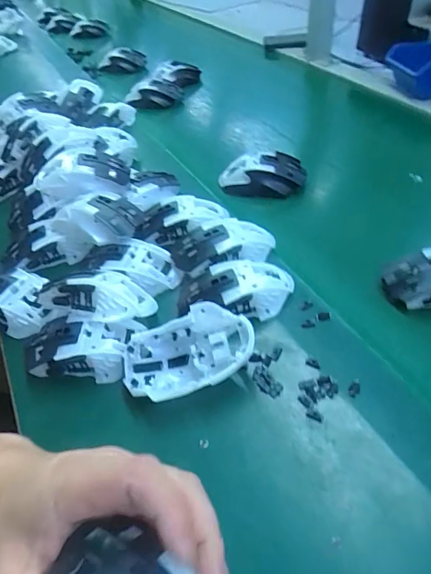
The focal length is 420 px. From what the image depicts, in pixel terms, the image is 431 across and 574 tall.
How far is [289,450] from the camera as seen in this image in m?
0.32

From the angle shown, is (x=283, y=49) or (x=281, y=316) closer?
(x=281, y=316)

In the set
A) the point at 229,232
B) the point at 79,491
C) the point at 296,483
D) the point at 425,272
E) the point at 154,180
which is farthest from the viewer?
the point at 154,180

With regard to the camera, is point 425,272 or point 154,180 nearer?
point 425,272

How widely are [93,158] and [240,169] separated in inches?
7.60

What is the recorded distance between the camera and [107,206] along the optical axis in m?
0.48

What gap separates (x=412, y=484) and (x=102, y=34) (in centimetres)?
140.1

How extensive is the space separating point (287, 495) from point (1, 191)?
577 mm

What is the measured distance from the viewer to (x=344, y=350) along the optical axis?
1.224 ft

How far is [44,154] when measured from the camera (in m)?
0.56

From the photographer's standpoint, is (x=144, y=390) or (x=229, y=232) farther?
(x=229, y=232)

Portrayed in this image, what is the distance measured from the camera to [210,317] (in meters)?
0.37

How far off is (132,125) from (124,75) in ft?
1.00

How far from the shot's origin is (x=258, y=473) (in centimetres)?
31.5

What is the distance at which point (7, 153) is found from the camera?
2.021 ft

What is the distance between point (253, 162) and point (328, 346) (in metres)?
0.29

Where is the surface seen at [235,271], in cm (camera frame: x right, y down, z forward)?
(2.0, -1.5, 41.2)

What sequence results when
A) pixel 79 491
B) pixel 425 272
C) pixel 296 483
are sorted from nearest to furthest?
pixel 79 491 < pixel 296 483 < pixel 425 272

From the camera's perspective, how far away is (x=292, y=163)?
1.830 feet

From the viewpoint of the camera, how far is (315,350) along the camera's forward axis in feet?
1.24

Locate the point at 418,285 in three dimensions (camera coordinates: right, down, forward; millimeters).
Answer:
(195, -2, 404)

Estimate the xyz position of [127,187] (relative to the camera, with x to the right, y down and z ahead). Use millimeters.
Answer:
(-114, -128, 540)

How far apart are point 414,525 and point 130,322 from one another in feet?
0.90
